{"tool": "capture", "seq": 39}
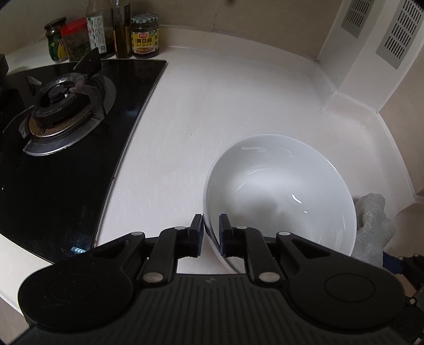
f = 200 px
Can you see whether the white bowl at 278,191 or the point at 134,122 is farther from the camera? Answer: the point at 134,122
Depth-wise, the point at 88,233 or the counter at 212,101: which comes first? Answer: the point at 88,233
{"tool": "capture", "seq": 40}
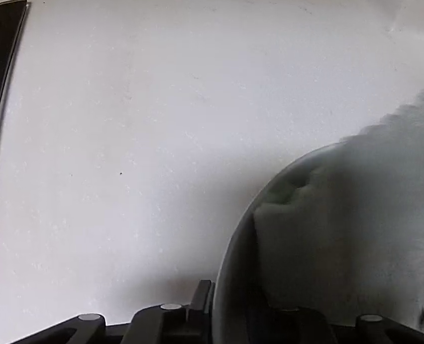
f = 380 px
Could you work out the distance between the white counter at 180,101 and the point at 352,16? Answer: 0.214m
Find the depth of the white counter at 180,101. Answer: 0.248m
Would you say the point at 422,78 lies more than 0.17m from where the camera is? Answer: yep
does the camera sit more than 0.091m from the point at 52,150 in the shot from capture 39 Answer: yep
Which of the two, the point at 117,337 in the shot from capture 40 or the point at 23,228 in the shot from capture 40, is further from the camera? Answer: the point at 23,228 in the shot from capture 40
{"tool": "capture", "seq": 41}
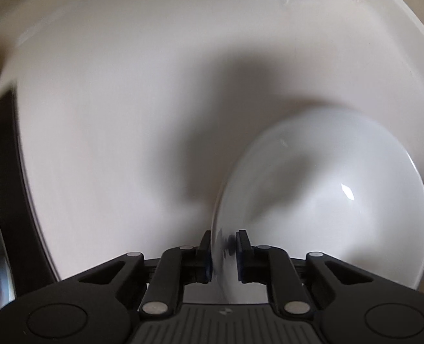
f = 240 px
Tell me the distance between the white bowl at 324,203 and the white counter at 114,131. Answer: 0.188m
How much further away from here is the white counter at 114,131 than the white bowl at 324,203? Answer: 0.041m
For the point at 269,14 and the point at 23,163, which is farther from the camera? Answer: the point at 269,14
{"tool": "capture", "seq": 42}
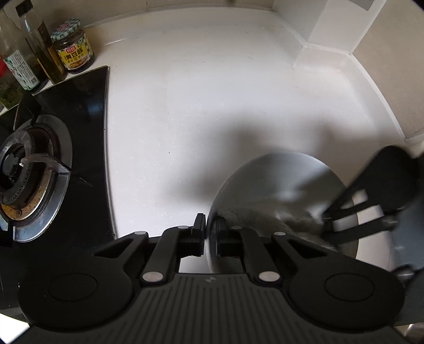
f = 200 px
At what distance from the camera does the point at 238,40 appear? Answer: 0.336m
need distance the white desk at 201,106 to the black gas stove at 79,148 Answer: 0.184m
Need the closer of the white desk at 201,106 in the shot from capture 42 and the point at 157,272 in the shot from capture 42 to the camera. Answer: the point at 157,272 in the shot from capture 42
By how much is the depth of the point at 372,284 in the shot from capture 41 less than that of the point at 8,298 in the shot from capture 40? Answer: 0.113m
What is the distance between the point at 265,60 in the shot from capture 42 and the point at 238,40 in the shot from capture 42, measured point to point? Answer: 0.074m
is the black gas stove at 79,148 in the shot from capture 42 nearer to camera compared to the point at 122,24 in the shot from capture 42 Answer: yep
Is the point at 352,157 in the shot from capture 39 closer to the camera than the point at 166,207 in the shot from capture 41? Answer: nope
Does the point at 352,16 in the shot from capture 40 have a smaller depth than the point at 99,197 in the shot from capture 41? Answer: nope
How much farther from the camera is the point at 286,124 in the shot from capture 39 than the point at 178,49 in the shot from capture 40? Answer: 0.048m
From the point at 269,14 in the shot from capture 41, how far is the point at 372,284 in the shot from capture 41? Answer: 0.286m
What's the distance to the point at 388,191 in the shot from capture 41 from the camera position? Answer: 0.144m
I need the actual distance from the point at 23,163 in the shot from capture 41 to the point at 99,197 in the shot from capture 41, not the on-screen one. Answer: 0.108m
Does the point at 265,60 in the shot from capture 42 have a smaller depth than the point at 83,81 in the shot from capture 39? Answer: nope
